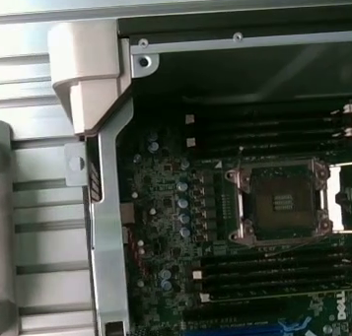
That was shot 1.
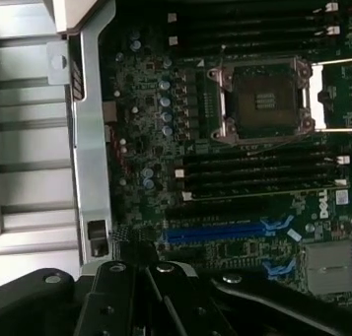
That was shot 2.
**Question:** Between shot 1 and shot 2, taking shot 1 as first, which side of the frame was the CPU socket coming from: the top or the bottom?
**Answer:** the bottom

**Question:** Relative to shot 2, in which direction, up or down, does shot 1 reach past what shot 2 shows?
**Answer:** up

